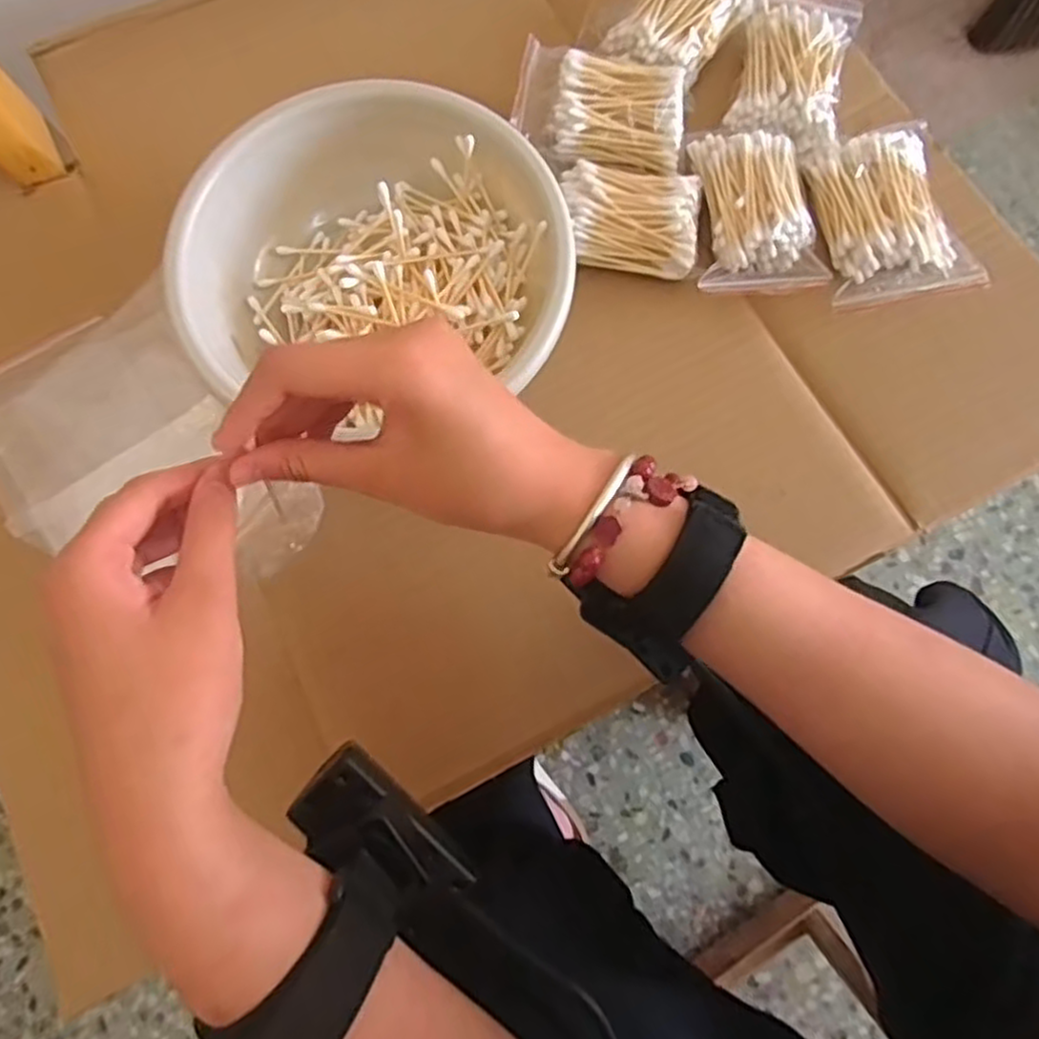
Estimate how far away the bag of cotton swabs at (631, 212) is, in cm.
41.3
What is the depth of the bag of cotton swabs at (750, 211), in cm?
41.2
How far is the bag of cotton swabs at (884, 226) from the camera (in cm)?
40.9
